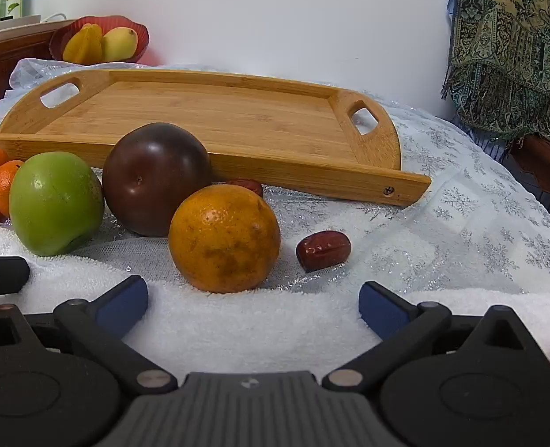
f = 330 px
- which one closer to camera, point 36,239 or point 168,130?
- Point 36,239.
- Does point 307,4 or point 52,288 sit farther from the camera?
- Point 307,4.
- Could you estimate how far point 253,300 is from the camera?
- 5.7 inches.
